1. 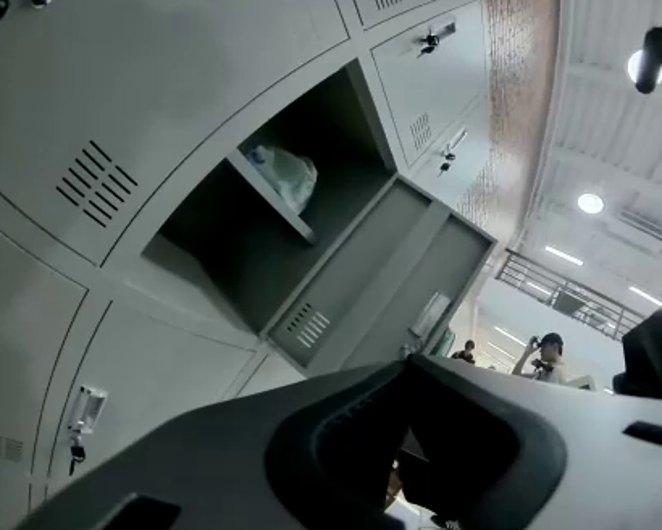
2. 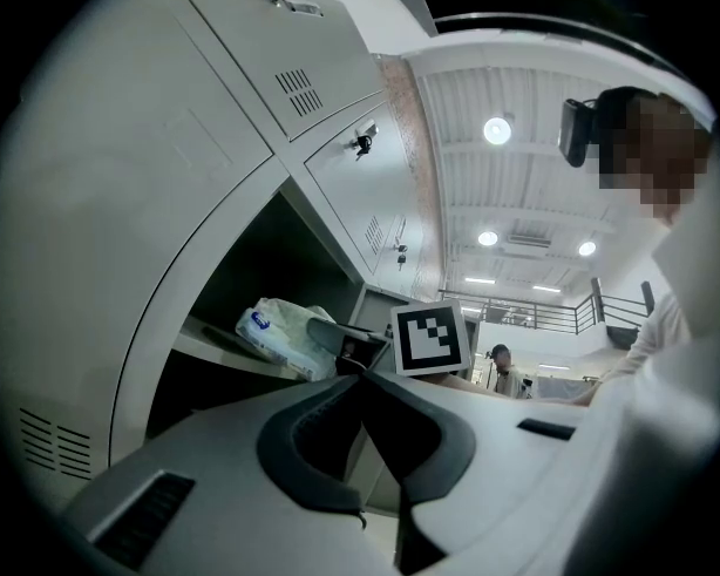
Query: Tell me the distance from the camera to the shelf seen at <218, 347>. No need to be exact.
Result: Roughly 0.2 m.
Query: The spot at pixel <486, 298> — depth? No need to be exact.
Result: Roughly 4.6 m.
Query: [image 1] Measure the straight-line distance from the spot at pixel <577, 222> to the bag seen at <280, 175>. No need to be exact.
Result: Roughly 5.8 m.
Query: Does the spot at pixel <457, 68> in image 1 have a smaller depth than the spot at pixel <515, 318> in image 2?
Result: Yes.
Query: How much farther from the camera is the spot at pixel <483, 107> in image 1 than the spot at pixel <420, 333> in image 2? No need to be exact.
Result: 0.4 m.
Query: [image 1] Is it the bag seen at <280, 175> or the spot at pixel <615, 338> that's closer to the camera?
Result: The bag seen at <280, 175>.
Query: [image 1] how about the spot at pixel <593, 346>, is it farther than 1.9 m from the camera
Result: Yes.
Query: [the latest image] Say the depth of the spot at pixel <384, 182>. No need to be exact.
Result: Roughly 0.4 m.
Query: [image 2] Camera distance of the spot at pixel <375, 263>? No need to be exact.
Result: Roughly 0.4 m.
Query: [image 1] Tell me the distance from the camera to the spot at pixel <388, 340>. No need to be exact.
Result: Roughly 0.4 m.
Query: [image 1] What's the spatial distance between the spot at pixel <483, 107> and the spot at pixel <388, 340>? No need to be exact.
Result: Roughly 0.7 m.
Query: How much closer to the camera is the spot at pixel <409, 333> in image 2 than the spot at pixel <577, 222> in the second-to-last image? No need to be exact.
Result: 3.1 m.
